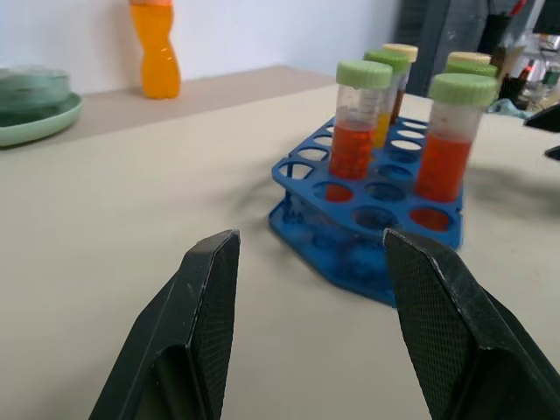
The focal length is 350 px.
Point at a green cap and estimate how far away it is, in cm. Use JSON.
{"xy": [359, 74], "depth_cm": 21.6}
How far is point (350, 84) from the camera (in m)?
0.219
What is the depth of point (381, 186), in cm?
25.1
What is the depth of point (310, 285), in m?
0.220
